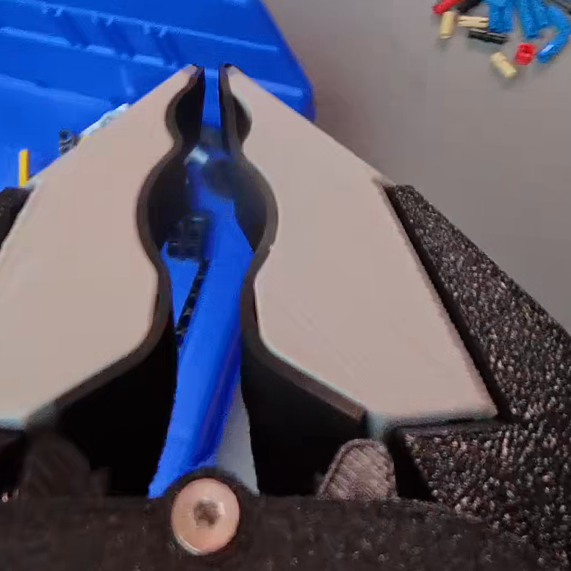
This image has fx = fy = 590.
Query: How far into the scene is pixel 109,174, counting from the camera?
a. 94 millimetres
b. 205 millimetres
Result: a
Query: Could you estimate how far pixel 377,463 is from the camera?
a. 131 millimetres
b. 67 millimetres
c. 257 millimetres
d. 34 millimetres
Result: b
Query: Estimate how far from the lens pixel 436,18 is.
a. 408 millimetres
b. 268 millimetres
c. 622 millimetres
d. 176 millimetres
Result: b
